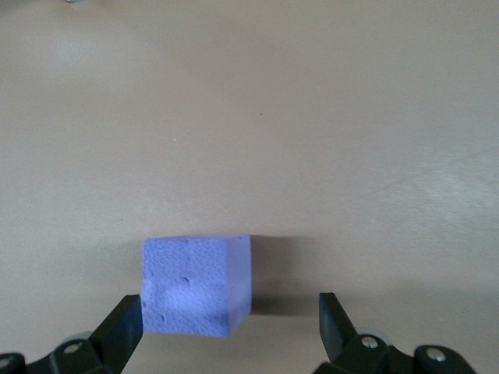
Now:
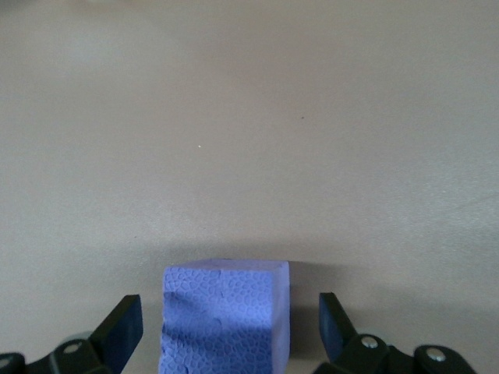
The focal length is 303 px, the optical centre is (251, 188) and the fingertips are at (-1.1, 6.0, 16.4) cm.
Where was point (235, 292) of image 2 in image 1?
[199, 257]
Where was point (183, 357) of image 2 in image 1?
[160, 308]
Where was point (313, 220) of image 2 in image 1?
[270, 200]
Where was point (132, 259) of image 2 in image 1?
[120, 238]
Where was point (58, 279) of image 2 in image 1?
[54, 258]
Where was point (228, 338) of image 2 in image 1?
[194, 292]
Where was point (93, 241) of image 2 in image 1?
[85, 224]
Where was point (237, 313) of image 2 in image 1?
[200, 272]
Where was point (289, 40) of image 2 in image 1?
[249, 45]
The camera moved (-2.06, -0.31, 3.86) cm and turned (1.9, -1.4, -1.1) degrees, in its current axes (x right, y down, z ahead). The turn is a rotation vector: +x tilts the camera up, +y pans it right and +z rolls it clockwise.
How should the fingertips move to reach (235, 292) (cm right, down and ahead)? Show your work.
In image 1: (199, 257)
Lens distortion: small
Without the rotation = (199, 257) rotated by (-1.9, 1.4, 1.1) degrees = (205, 266)
Parallax in x = 205 − 235 = -30 px
Pixels from centre = 205 − 251 = -46 px
Depth = (focal length × move right − pixels from centre × move ahead) / parallax = (303 × (-2.06) − (-46) × 3.86) / (-30) = (-624.18 − (-177.56)) / (-30) = -446.62 / (-30) = 14.9 cm
Right of the camera = (x − centre x) × depth / focal length = (235 − 251) × 14.9 / 303 = -0.8 cm
Down from the camera = (y − centre y) × depth / focal length = (292 − 188) × 14.9 / 303 = 5.1 cm
Offset = (right, down, depth) − fingertips = (-0.8, 5.1, 14.9) − (-1.1, 6.0, 16.4) = (0.3, -0.9, -1.5) cm
Would closing now pinch that exact spot? yes
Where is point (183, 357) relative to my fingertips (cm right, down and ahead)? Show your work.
In image 1: (160, 308)
Lens distortion: small
Without the rotation = (160, 308) rotated by (-1.9, 1.4, 1.1) degrees = (164, 317)
Parallax in y = 317 − 357 = -40 px
Pixels from centre = 317 − 188 = 129 px
Depth = (focal length × move down − pixels from centre × move ahead) / parallax = (303 × (-0.31) − 129 × 3.86) / (-40) = (-93.93 − 497.94) / (-40) = -591.87 / (-40) = 14.8 cm
Right of the camera ≈ -3.4 cm
Down from the camera ≈ 8.4 cm
Offset = (right, down, depth) − fingertips = (-3.4, 8.4, 14.8) − (-1.1, 6.0, 16.4) = (-2.3, 2.4, -1.6) cm
Would closing now pinch that exact spot? no
